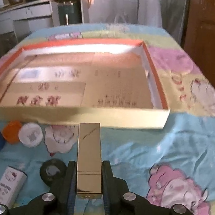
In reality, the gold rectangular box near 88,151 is 1.8 centimetres wide.
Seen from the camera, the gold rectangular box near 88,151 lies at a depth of 11.8 centimetres.
